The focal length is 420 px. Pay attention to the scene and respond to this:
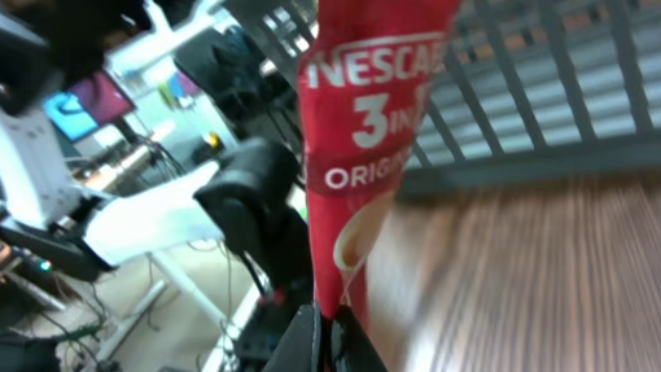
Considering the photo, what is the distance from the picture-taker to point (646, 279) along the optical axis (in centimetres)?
27.0

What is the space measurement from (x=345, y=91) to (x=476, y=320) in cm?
28.9

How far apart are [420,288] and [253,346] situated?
0.497 ft

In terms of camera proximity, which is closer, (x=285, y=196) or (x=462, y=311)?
(x=462, y=311)

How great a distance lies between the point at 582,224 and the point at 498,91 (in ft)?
0.399

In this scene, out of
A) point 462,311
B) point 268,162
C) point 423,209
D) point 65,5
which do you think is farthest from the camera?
point 423,209

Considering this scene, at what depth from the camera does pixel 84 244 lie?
0.452m

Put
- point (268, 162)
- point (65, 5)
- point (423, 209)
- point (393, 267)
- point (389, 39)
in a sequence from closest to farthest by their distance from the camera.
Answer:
point (389, 39) → point (65, 5) → point (268, 162) → point (393, 267) → point (423, 209)

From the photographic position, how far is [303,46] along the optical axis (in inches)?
14.68

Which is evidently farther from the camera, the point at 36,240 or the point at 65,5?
the point at 36,240

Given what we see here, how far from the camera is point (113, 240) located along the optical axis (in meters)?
0.437

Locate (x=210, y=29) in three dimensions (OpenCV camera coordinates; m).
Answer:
(-0.465, -0.610, 1.605)

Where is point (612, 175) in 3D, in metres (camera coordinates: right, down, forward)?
(0.232, -0.009, 0.345)

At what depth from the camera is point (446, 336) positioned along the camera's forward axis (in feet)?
1.029

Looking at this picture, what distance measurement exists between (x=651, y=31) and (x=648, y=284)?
0.160 m

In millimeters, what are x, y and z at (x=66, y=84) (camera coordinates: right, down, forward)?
(-164, -63, 256)

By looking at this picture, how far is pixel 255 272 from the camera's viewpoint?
0.387 m

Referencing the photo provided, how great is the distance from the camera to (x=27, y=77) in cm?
21.7

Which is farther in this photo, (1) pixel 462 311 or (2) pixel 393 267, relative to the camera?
(2) pixel 393 267

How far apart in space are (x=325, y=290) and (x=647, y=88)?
31.4 centimetres

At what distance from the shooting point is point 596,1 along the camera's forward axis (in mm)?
260

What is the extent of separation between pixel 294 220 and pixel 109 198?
0.783ft

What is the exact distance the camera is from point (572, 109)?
320 millimetres
